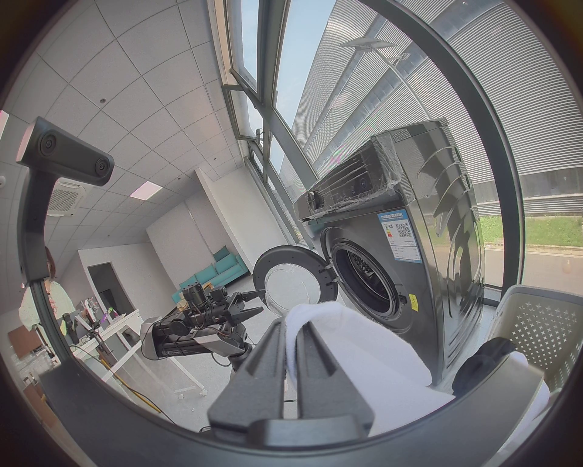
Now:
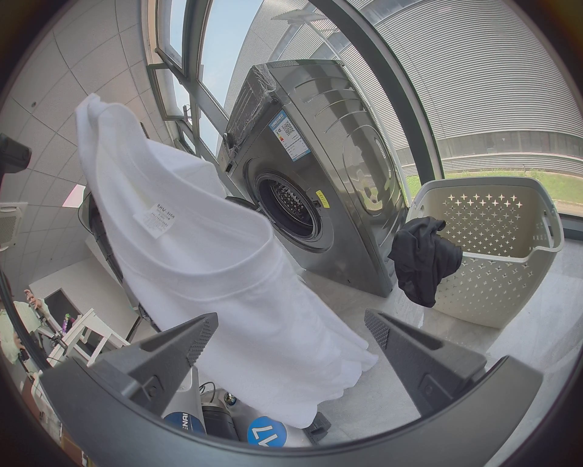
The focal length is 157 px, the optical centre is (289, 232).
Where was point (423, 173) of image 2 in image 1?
[508, 263]
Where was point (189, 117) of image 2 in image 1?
[261, 139]
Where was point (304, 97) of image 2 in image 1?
[425, 190]
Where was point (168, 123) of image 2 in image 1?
[240, 142]
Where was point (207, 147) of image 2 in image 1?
[274, 170]
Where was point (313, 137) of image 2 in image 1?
[430, 249]
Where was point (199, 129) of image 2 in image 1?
[269, 152]
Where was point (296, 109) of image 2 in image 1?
[419, 211]
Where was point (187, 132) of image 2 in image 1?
[257, 153]
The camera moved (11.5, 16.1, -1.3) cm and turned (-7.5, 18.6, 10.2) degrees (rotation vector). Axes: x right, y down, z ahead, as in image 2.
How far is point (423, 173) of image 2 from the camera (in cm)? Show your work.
Same point in image 1: (508, 263)
Lens distortion: too large to triangulate
Depth by eye ≈ 46.1 cm
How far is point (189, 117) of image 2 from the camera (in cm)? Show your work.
Same point in image 1: (261, 139)
Lens distortion: too large to triangulate
Depth by eye ≈ 182.1 cm
